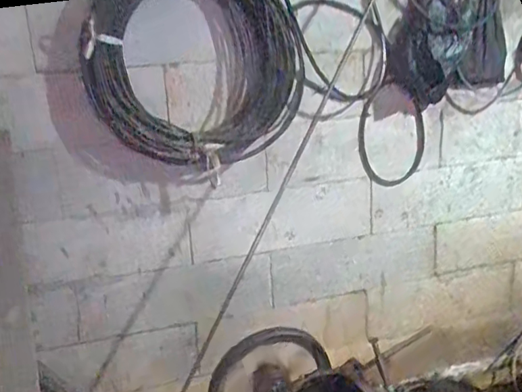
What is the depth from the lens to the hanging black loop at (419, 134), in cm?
171.0
